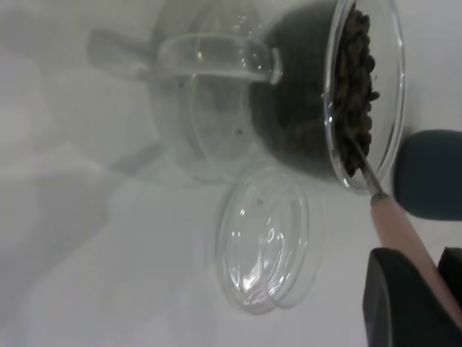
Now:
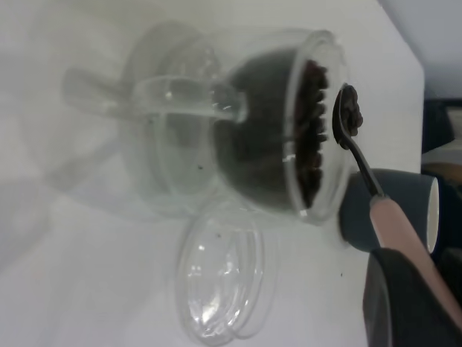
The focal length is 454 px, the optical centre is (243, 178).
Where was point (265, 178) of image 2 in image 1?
[303, 143]
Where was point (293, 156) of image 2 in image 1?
[332, 118]
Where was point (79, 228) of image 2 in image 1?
[111, 197]
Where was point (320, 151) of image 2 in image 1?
[369, 113]
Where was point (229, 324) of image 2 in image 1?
[271, 292]
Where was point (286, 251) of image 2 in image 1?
[333, 217]
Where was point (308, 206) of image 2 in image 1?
[350, 174]
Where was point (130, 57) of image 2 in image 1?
[160, 15]
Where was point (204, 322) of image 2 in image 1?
[246, 290]
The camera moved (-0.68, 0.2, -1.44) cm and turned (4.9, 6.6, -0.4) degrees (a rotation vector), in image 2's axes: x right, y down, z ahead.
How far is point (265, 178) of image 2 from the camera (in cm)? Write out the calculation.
Match in image 1: (303, 143)
Lens distortion: small
Corrected for the turn = (303, 143) rotated by (-4.9, -6.6, 0.4) degrees = (250, 182)
Parallax in x = 250 - 265 = -15 px
Pixels from centre = 250 - 243 = 7 px
Depth = (focal length · move right - pixels from centre · move ahead) / parallax = (454 · (-0.68) - 7 · (-1.44)) / (-15) = (-308.72 - (-10.08)) / (-15) = -298.64 / (-15) = 19.9 cm
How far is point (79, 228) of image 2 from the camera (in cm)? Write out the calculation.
Match in image 1: (111, 197)
Lens distortion: small
Corrected for the turn = (111, 197) rotated by (-4.9, -6.6, 0.4) degrees = (51, 237)
Parallax in x = 51 - 79 = -28 px
Pixels from centre = 51 - 243 = -192 px
Depth = (focal length · move right - pixels from centre · move ahead) / parallax = (454 · (-0.68) - (-192) · (-1.44)) / (-28) = (-308.72 - 276.48) / (-28) = -585.2 / (-28) = 20.9 cm
